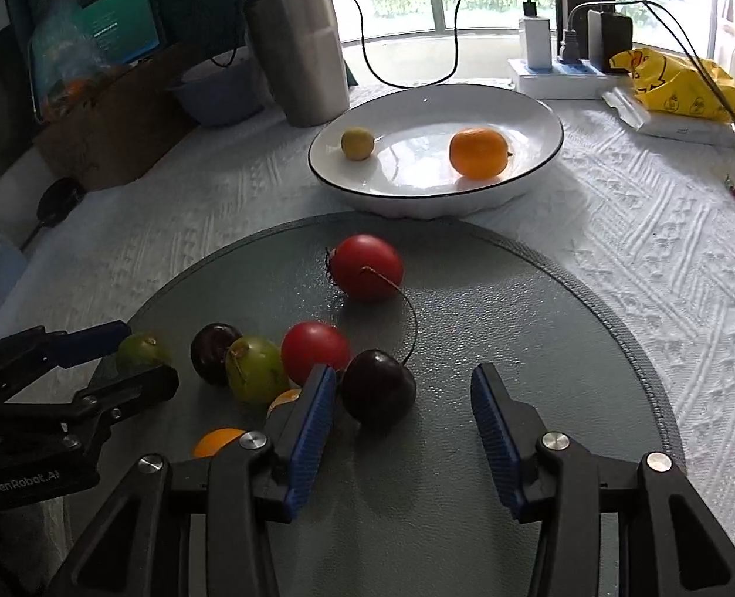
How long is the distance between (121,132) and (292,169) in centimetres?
26.5

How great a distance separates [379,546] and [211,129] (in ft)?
1.642

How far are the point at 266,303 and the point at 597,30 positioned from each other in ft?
1.275

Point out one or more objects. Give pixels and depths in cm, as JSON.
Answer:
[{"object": "orange", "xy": [479, 152], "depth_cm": 19.3}, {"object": "dark cherry", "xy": [378, 387], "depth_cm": 11.8}, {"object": "round grey-green mat", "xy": [525, 363], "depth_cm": 13.4}, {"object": "white dish", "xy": [525, 176], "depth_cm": 16.6}]

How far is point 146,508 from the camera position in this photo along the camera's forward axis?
0.055 m

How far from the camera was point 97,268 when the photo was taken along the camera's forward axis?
10.81 inches

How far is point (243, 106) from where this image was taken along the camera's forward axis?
38.9 centimetres

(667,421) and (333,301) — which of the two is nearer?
(667,421)

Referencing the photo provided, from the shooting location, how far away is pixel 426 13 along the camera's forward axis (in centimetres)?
138.6

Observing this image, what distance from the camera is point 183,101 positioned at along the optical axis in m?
0.365

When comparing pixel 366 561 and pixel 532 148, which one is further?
pixel 532 148

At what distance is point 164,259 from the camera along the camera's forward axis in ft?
0.822

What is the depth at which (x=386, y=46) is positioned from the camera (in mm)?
1499

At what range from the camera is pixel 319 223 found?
226 millimetres

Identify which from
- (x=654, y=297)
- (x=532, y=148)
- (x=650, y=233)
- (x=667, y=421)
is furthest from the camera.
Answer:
(x=532, y=148)

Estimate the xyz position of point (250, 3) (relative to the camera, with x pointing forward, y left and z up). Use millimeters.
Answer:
(241, 119, 272)

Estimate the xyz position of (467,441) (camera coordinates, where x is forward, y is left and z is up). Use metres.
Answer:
(0.121, -0.035, -0.053)
